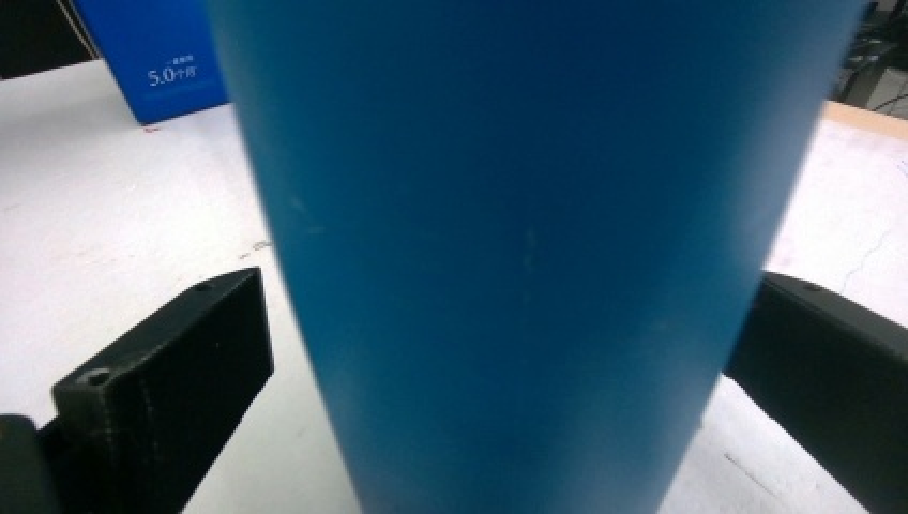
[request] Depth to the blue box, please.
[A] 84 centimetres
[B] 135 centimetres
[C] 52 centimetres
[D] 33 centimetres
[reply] D
